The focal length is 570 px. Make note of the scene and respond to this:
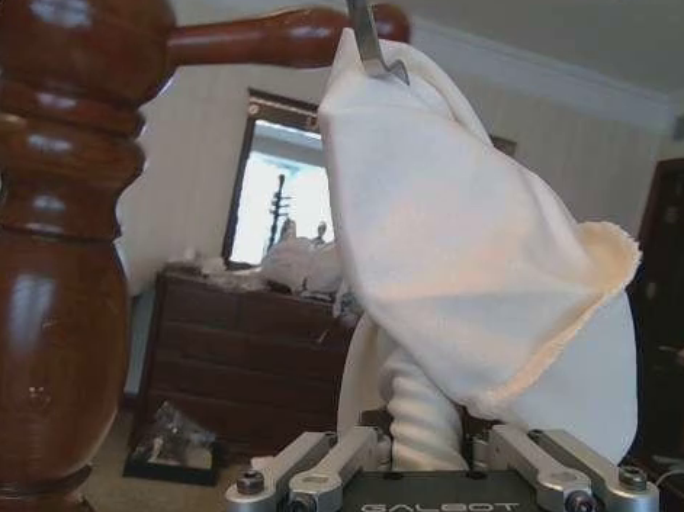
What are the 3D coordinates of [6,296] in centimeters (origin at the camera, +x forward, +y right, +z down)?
(27.6, -15.4, 1.9)

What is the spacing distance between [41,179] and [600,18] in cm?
299.2

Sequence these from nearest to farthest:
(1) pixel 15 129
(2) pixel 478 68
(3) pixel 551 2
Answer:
(1) pixel 15 129
(3) pixel 551 2
(2) pixel 478 68

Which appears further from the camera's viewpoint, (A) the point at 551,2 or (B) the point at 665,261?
(B) the point at 665,261

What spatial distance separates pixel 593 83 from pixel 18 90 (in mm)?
3733

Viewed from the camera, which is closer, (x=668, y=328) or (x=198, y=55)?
(x=198, y=55)

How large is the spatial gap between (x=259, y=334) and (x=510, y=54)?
2.17m

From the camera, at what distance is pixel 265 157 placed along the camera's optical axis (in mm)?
3238

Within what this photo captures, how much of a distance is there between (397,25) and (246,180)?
3.01 m

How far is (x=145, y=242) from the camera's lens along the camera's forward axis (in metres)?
3.26

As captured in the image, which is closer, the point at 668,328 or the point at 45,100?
the point at 45,100

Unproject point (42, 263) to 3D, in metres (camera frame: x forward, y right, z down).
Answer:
(0.281, -0.140, 0.004)

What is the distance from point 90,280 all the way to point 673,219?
380.9 cm

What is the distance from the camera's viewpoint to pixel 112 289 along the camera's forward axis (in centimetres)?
30.8

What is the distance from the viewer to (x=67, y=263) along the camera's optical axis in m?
0.29

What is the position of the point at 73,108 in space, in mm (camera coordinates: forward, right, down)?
(274, -121, -67)

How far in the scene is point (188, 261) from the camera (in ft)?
10.11

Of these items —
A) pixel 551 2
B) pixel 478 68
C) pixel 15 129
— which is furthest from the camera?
pixel 478 68

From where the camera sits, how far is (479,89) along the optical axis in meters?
3.38

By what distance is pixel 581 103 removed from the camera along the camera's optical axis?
11.331 feet

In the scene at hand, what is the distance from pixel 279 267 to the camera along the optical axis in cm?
302.3

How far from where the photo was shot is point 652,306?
134.88 inches

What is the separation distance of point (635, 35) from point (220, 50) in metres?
3.07
